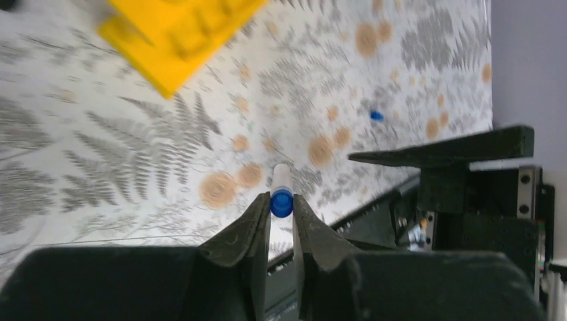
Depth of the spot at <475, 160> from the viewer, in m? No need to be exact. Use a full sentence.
Looking through the camera, the spot at <475, 160> is about 0.20 m away.

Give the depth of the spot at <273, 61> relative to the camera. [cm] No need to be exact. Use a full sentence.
The spot at <273, 61> is at a depth of 33 cm.

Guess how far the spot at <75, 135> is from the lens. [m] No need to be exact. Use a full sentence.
The spot at <75, 135> has a depth from the camera of 0.24 m.

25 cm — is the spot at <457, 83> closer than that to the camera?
No.

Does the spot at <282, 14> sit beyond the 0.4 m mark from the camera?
No.

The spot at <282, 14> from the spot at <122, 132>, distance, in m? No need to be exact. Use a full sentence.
Going straight from the spot at <282, 14> to the spot at <122, 132> covers 0.21 m.

